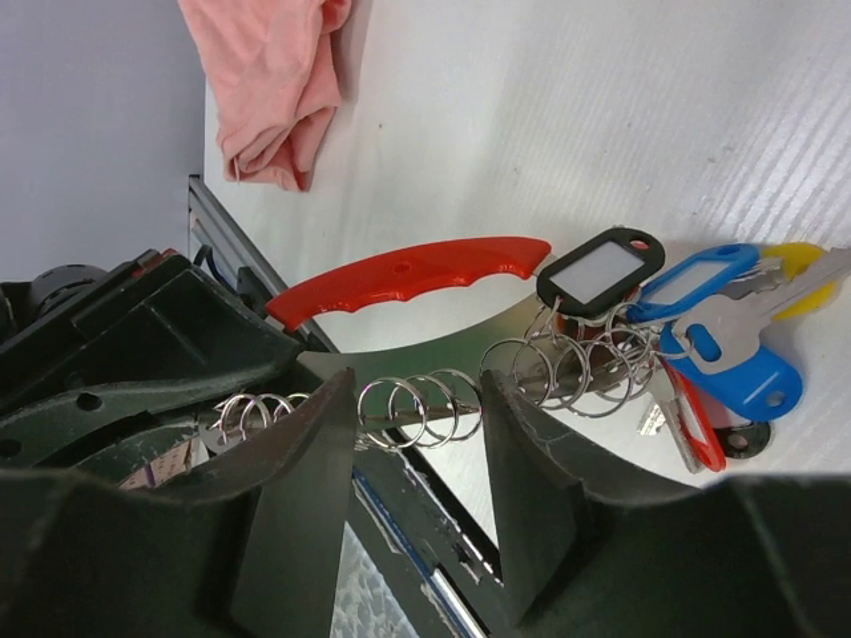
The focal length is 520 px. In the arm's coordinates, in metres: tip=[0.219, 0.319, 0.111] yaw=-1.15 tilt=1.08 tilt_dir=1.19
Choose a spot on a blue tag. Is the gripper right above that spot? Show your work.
Blue tag: pixel (710, 269)
Going straight down, the gripper lands at: (419, 379)
Error right in the picture ≈ 0.046 m
Error up in the picture ≈ 0.031 m
Picture right, in the arm's axes = (cos(yaw), sin(yaw)) = (cos(-1.15), sin(-1.15)) = (0.408, -0.913)
Picture up, in the arm's axes = (-sin(yaw), cos(yaw)) = (0.913, 0.408)
Move = error right × picture right + error up × picture up = 0.046 × (0.408, -0.913) + 0.031 × (0.913, 0.408) = (0.047, -0.029) m
New position = tip + move = (0.219, 0.319) + (0.047, -0.029) = (0.266, 0.290) m
Length of the move = √(0.047² + (-0.029)²) = 0.055 m
Lined up (within 0.02 m)? 0.055 ≥ 0.02, so no
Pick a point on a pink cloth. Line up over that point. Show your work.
Pink cloth: pixel (263, 49)
Going straight down, the gripper lands at: (419, 379)
Error right in the picture ≈ -0.257 m
Error up in the picture ≈ 0.158 m
Picture right, in the arm's axes = (cos(yaw), sin(yaw)) = (cos(-1.15), sin(-1.15)) = (0.408, -0.913)
Picture up, in the arm's axes = (-sin(yaw), cos(yaw)) = (0.913, 0.408)
Move = error right × picture right + error up × picture up = -0.257 × (0.408, -0.913) + 0.158 × (0.913, 0.408) = (0.039, 0.299) m
New position = tip + move = (0.219, 0.319) + (0.039, 0.299) = (0.258, 0.618) m
Length of the move = √(0.039² + 0.299²) = 0.302 m
Lined up already (within 0.02 m)? 0.302 ≥ 0.02, so no
